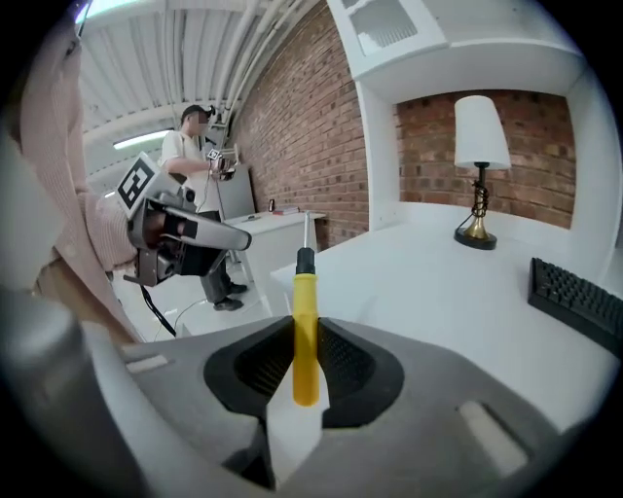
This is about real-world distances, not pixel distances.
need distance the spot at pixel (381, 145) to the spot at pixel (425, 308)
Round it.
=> roughly 20 in
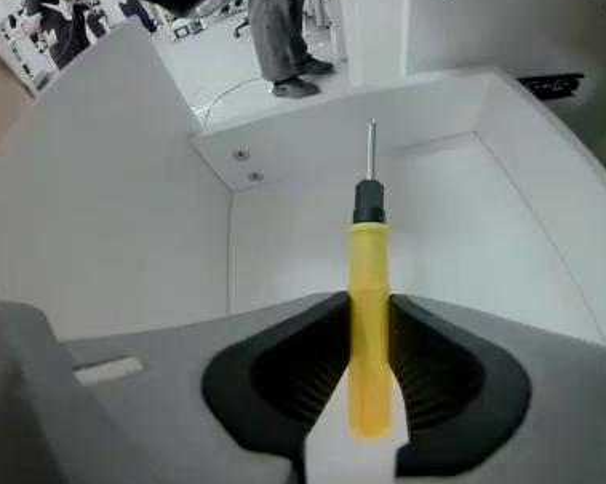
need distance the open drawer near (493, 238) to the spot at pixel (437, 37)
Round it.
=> roughly 7 in
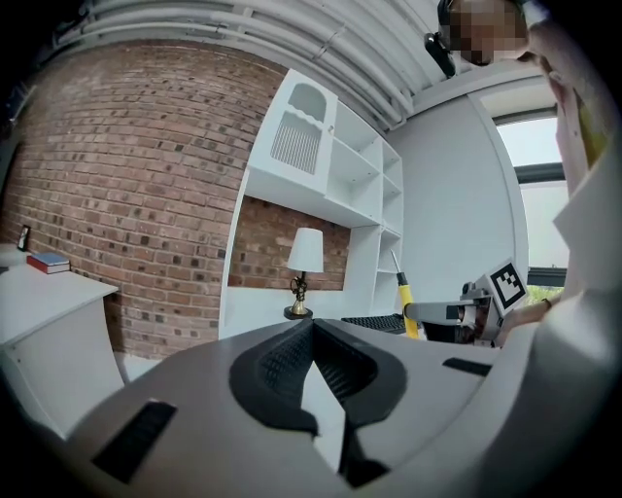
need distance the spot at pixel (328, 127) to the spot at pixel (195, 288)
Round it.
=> roughly 38 in
